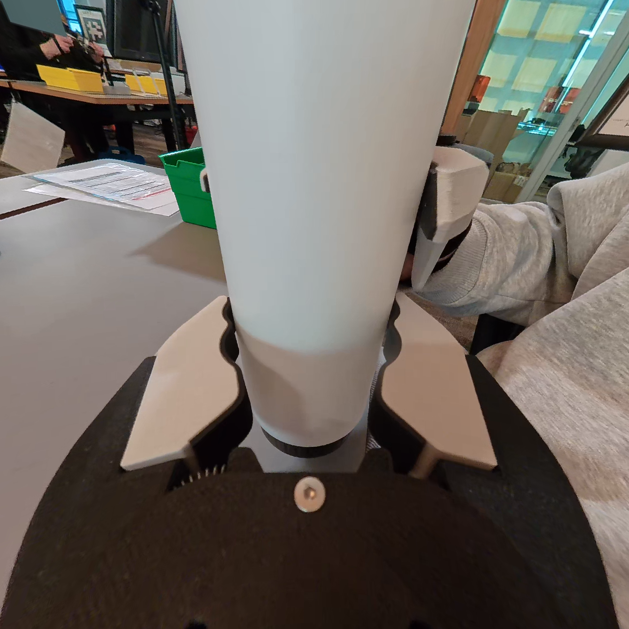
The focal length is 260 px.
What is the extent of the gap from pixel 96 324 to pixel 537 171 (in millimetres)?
4393

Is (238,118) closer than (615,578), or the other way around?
(238,118)

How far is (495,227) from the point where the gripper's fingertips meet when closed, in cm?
24.3

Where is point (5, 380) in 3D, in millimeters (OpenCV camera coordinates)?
(-250, 53, 213)

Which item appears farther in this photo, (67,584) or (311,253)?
(311,253)

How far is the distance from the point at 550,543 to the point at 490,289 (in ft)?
0.96

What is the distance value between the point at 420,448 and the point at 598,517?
0.18 meters

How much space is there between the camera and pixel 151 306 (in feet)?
0.98

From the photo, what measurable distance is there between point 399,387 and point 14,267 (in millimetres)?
467

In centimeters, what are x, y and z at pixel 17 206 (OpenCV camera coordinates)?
(-49.5, -17.9, 44.0)

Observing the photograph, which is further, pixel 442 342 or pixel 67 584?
pixel 442 342

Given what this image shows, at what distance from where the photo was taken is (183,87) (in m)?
3.44

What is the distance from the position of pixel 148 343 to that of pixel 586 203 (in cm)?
45.5

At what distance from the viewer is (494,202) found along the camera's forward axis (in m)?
3.69

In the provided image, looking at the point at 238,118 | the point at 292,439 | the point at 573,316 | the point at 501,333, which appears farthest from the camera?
the point at 501,333

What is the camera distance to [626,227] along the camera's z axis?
22.4 centimetres

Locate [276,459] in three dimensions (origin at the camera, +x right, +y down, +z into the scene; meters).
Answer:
(-0.028, 0.105, 0.192)

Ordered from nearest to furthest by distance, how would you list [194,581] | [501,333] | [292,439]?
[194,581] < [292,439] < [501,333]

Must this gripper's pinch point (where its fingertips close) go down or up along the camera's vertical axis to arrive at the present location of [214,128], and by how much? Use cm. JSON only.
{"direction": "up", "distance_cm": 3.8}

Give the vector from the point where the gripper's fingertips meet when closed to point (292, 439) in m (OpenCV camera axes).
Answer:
(-0.010, 0.073, -0.010)

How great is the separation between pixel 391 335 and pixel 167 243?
417 millimetres

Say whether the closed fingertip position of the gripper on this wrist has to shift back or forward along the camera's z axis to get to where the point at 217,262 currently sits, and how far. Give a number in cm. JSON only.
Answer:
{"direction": "forward", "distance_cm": 24.0}

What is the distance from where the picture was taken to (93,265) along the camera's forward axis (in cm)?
34.3

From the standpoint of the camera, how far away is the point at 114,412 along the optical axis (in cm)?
6.9

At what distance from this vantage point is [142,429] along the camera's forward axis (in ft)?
0.21

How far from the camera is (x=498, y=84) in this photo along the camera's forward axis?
4414mm

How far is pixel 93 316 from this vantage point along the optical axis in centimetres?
27.6
